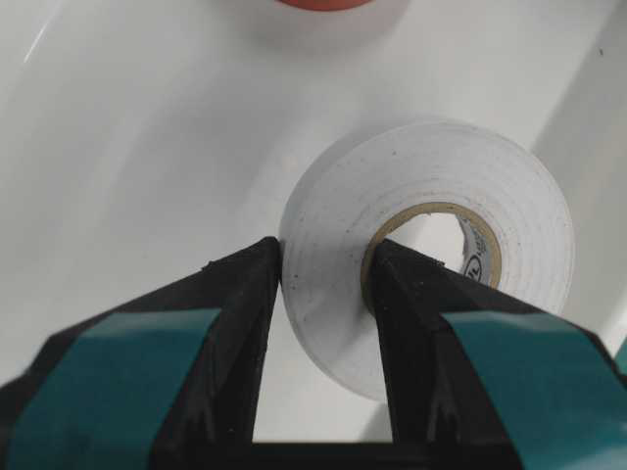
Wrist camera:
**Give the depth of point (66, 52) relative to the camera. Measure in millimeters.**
195

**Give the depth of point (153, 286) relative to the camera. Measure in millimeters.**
204

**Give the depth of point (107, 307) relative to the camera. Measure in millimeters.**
203

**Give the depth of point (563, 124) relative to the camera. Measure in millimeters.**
215

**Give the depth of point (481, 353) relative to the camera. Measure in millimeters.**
83

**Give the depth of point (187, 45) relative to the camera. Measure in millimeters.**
199

